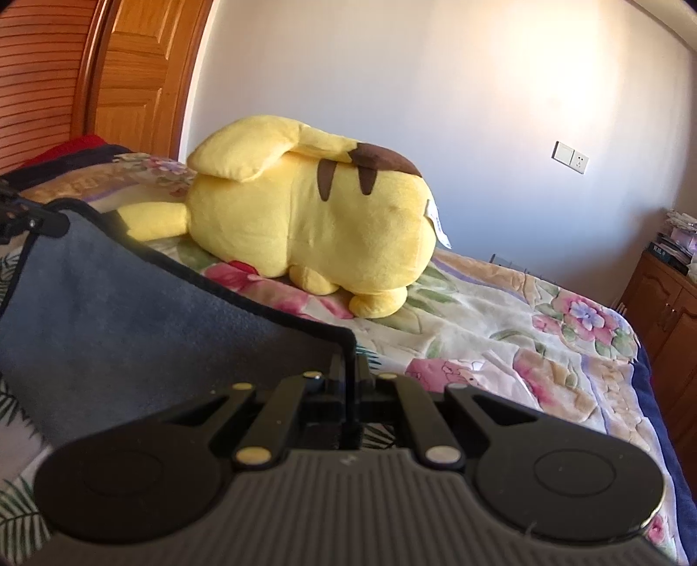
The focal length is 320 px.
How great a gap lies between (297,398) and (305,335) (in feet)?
0.270

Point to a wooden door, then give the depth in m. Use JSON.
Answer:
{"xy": [135, 74], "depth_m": 0.980}

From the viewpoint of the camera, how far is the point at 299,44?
1.177m

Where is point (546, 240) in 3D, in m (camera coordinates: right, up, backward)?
(0.874, 0.202, -1.243)

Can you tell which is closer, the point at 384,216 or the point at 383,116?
the point at 384,216

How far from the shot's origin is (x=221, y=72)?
4.329ft

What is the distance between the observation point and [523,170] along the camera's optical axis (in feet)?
3.819

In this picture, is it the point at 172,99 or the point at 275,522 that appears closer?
the point at 275,522

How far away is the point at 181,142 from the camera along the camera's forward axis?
1.498m

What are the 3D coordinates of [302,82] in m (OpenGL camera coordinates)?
(-0.228, 0.939, -1.264)

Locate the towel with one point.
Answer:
(130, 322)

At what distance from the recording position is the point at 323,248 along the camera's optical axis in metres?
0.415

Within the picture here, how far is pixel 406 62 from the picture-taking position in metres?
1.113

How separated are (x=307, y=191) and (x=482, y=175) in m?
1.078

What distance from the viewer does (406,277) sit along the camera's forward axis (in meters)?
0.413

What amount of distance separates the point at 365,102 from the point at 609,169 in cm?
113.9

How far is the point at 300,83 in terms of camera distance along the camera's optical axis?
1.268 m

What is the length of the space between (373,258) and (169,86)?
160.3 cm

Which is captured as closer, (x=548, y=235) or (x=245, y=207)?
(x=245, y=207)
